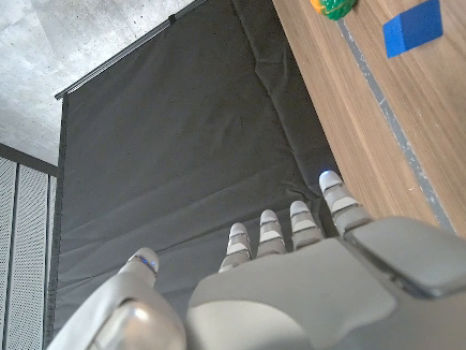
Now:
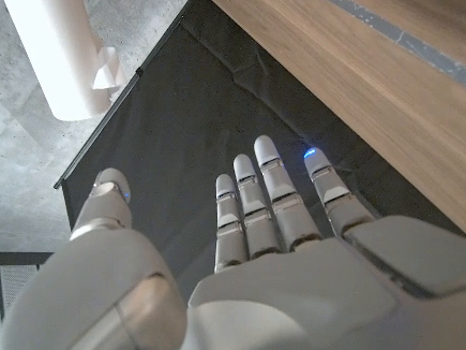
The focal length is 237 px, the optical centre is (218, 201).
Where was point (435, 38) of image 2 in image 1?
[401, 115]
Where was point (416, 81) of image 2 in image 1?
[383, 143]
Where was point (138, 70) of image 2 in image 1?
[172, 17]
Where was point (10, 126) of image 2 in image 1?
[28, 17]
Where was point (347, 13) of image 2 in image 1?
[355, 59]
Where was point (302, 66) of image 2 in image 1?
[315, 85]
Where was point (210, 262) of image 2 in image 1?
[175, 224]
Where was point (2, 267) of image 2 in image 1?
out of view
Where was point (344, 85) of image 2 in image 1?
[339, 119]
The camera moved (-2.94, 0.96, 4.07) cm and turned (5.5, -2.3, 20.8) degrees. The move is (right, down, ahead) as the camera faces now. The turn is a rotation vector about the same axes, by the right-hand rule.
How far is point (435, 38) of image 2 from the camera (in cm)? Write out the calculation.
In image 1: (401, 115)
Lens distortion: small, but non-square pixels can throw off triangulation
Depth ≈ 21.2 cm
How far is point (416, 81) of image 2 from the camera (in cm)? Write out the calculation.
In image 1: (383, 143)
Lens distortion: small, but non-square pixels can throw off triangulation
Depth ≈ 26.1 cm
